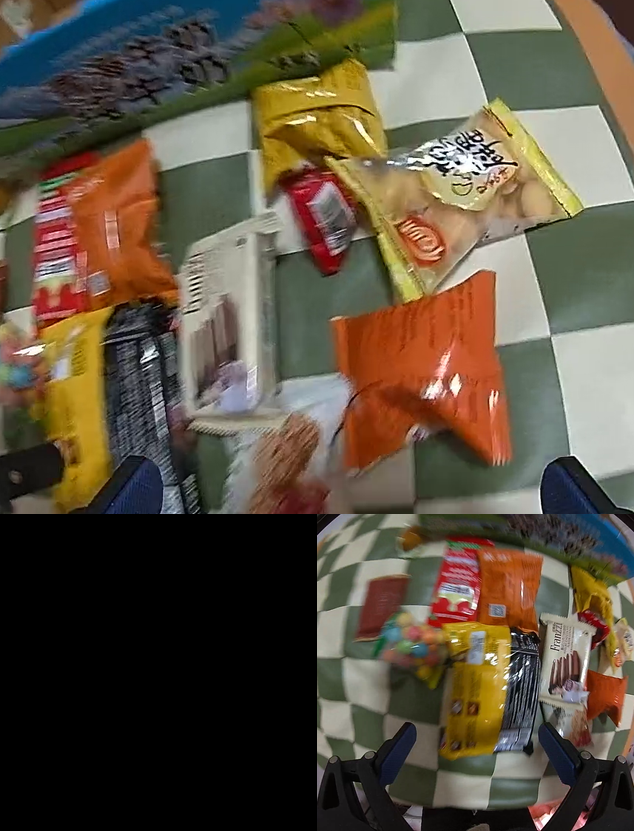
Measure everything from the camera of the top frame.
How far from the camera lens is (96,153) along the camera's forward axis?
31.8 centimetres

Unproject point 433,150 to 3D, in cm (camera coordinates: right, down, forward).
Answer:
(6.1, -5.9, 23.7)

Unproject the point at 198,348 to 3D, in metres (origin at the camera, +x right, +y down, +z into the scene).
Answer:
(-0.064, 0.047, 0.236)

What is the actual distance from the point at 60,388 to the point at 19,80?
0.197m

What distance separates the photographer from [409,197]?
232mm

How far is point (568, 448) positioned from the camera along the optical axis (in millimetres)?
177

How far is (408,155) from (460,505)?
0.180 meters

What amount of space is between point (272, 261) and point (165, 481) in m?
0.136

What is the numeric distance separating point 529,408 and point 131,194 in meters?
0.264

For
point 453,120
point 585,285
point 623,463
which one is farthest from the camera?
point 453,120

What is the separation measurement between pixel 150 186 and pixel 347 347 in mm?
165

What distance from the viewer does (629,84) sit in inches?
9.74

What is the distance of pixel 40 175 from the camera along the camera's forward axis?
324 millimetres

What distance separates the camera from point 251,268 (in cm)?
23.5

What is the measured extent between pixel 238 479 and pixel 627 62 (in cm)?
36.8

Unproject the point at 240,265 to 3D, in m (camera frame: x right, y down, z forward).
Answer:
(-0.040, 0.004, 0.239)

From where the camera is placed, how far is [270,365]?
0.753 ft

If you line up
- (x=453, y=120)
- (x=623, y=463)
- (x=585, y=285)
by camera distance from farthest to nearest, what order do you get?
(x=453, y=120)
(x=585, y=285)
(x=623, y=463)

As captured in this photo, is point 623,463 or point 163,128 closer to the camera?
point 623,463

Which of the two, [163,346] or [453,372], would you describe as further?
[163,346]

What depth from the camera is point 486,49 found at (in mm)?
283

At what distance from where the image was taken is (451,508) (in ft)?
0.597

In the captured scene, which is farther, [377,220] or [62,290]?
[62,290]
